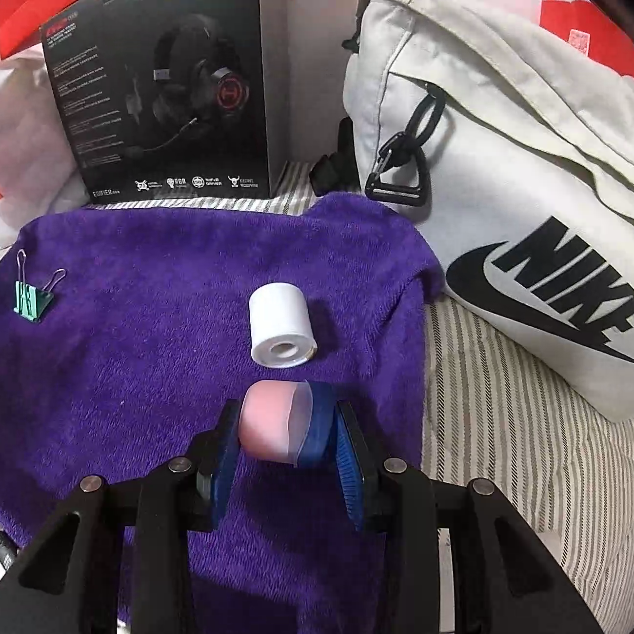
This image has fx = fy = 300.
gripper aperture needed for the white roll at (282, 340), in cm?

I'd say 2.7 cm.

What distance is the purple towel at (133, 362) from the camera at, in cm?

It's about 14.9 cm away.

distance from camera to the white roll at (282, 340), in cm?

Roughly 12.8 cm from the viewpoint.

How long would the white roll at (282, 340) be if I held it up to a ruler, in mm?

Looks like 41 mm.

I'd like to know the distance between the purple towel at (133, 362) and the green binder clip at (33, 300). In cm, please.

About 11.3 cm apart.

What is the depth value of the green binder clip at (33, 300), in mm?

163 mm.

